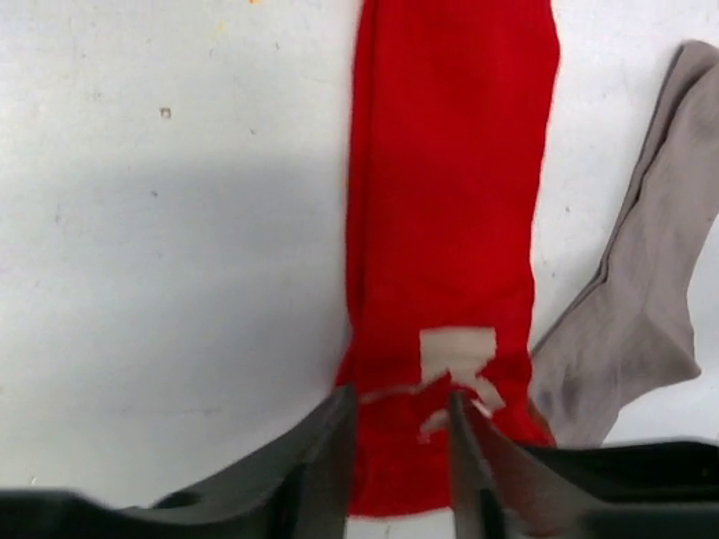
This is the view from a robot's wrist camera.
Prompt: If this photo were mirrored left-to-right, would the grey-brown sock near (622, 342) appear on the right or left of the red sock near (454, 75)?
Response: Left.

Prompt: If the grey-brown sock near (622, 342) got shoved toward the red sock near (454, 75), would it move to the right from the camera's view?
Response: No.

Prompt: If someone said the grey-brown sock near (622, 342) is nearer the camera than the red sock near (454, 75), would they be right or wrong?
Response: Wrong.

